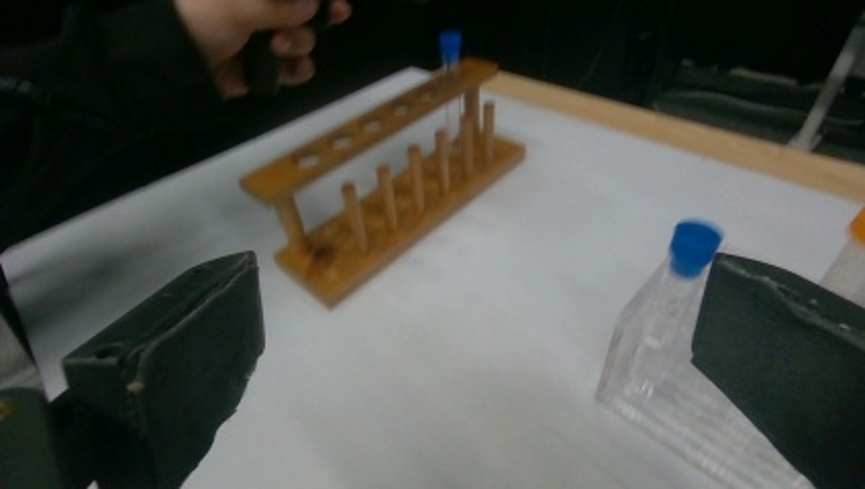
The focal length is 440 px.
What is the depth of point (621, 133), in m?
0.445
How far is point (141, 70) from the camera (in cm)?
25.8
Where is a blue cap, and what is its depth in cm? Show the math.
Location: (694, 243)
Opposite edges: (684, 275), (702, 223)
Apparent span = sqrt((702 - 684)^2 + (275 - 223)^2) = 55 px
True span ≈ 2.1 cm
Distance = focal length * true span / apparent span = 440 * 2.1 / 55 = 16.8 cm
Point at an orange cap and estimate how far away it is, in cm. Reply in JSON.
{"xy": [857, 227], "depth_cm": 16.3}
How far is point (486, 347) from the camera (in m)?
0.274
